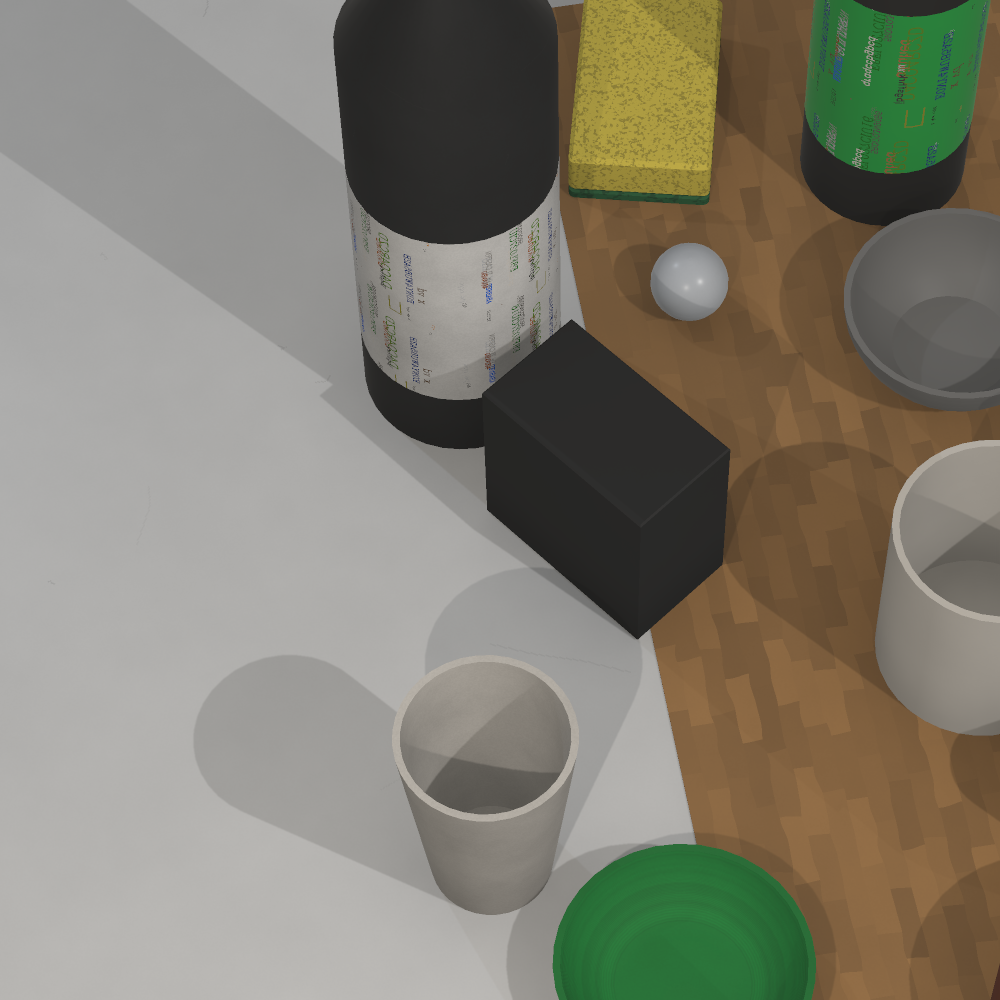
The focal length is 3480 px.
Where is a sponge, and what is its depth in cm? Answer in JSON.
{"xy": [645, 100], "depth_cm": 159.7}
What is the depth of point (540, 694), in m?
1.361
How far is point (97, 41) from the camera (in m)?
1.660
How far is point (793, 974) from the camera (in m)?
1.385
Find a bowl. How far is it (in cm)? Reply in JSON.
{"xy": [931, 308], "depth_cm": 156.4}
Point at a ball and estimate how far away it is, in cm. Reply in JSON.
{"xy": [689, 281], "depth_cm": 154.1}
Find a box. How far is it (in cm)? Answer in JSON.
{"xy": [605, 478], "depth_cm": 141.5}
